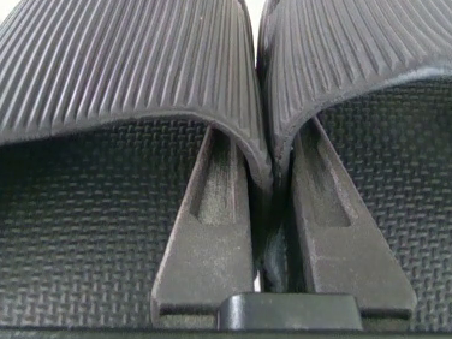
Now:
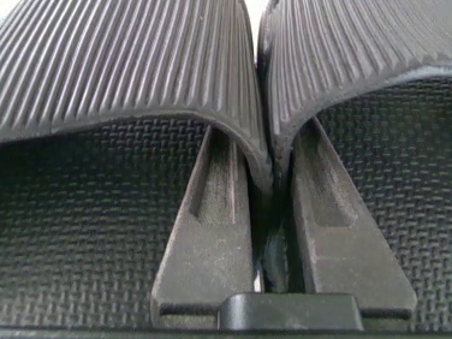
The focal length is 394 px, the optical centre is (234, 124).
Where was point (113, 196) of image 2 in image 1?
moved
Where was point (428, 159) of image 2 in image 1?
moved
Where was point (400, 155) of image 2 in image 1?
moved
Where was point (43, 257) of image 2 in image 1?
moved
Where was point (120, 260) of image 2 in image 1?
moved
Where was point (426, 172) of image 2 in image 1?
moved
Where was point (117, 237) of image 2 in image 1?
moved
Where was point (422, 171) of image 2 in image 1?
moved
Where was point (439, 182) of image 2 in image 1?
moved
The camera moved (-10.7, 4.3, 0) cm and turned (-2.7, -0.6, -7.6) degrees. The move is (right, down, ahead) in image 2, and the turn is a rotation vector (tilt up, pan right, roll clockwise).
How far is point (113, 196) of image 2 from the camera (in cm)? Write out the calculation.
Match in image 1: it moved, so can't triangulate
Estimated depth: about 10.1 cm
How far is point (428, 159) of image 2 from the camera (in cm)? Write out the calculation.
Match in image 1: it moved, so can't triangulate
Estimated depth: about 10.8 cm
